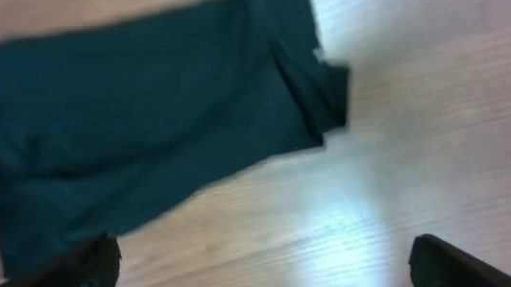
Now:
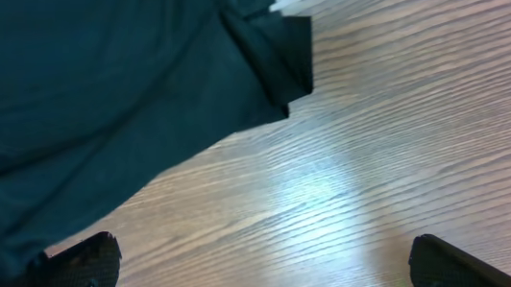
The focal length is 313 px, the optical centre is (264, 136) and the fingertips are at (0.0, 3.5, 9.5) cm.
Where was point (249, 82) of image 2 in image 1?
[293, 113]
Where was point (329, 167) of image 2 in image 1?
[358, 198]
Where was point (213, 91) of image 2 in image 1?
[261, 119]
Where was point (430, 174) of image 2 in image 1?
[453, 208]
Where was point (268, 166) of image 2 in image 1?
[303, 192]
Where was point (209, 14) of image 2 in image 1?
[265, 57]
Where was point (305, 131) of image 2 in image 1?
[340, 163]
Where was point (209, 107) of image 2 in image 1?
[256, 132]
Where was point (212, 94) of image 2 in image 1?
[259, 122]
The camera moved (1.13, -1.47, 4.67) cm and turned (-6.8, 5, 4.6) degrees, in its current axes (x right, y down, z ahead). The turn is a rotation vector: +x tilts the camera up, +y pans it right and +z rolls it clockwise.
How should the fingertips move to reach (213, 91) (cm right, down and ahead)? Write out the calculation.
Match in image 1: (261, 119)
Lens distortion: small
Without the rotation = (261, 119) rotated by (6.8, -5, -4.6) degrees = (230, 83)
Shift in x = 230 - 213 = 17 px
Pixels from centre = 230 - 264 = -34 px
Depth = (focal length · move right - pixels from centre · move ahead) / shift = (313 · 1.13 - (-34) · 4.67) / 17 = (353.69 - (-158.78)) / 17 = 512.47 / 17 = 30.1 cm
Right of the camera = (x - centre x) · depth / focal length = (213 - 264) · 30.1 / 313 = -4.9 cm
Down from the camera = (y - centre y) · depth / focal length = (91 - 136) · 30.1 / 313 = -4.3 cm
Offset = (right, down, depth) - fingertips = (-4.9, -4.3, 30.1) - (0.0, 3.5, 9.5) = (-4.9, -7.8, 20.6) cm
Between the fingers? no
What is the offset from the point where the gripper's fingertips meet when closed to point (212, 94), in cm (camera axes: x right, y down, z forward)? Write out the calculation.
Match in image 1: (259, 122)
Lens distortion: small
Without the rotation = (259, 122) rotated by (6.8, -5, -4.6) degrees = (229, 86)
Shift in x = 229 - 212 = 17 px
Pixels from centre = 229 - 264 = -35 px
Depth = (focal length · move right - pixels from centre · move ahead) / shift = (313 · 1.13 - (-35) · 4.67) / 17 = (353.69 - (-163.45)) / 17 = 517.14 / 17 = 30.4 cm
Right of the camera = (x - centre x) · depth / focal length = (212 - 264) · 30.4 / 313 = -5.1 cm
Down from the camera = (y - centre y) · depth / focal length = (94 - 136) · 30.4 / 313 = -4.1 cm
Offset = (right, down, depth) - fingertips = (-5.1, -4.1, 30.4) - (0.0, 3.5, 9.5) = (-5.1, -7.6, 20.9) cm
Between the fingers? no
